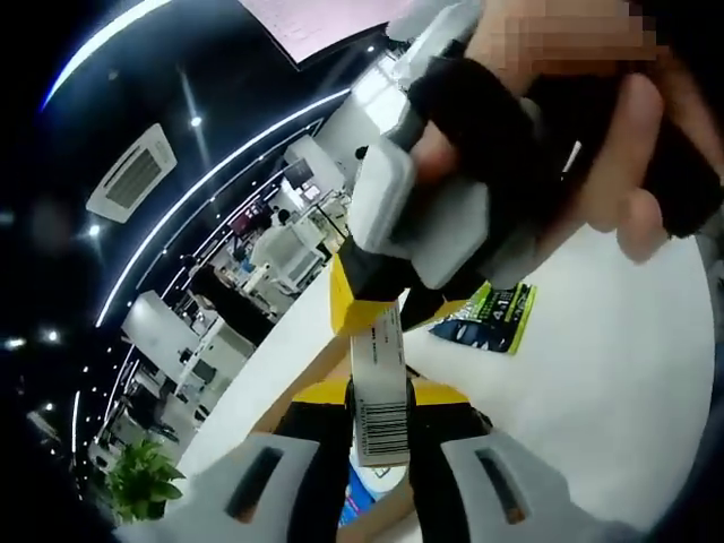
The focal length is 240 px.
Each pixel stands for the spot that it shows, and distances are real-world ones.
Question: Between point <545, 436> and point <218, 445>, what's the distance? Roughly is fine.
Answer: ~86 cm

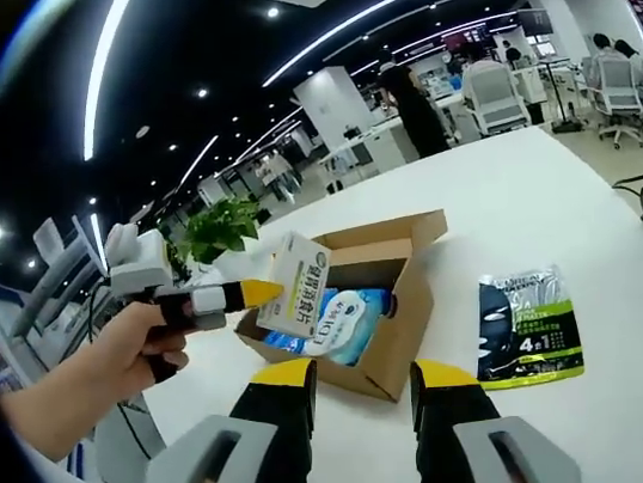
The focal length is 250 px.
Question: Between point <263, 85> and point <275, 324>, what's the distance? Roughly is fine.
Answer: ~475 cm

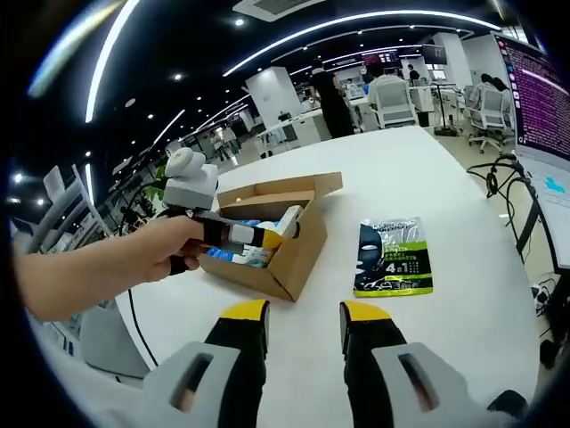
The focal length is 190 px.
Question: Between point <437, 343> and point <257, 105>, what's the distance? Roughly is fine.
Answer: ~607 cm

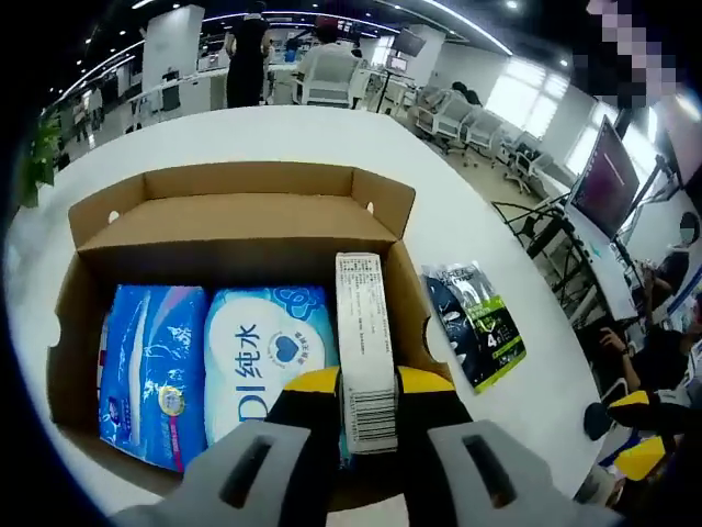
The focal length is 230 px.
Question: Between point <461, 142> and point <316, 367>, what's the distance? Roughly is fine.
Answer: ~321 cm

